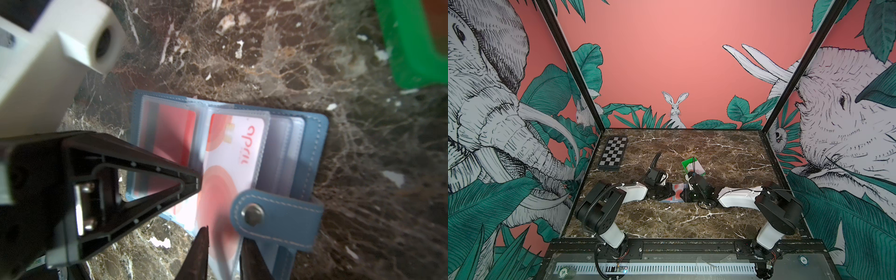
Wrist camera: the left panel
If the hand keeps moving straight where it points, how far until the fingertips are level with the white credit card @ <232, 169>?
Estimated 0.023 metres.
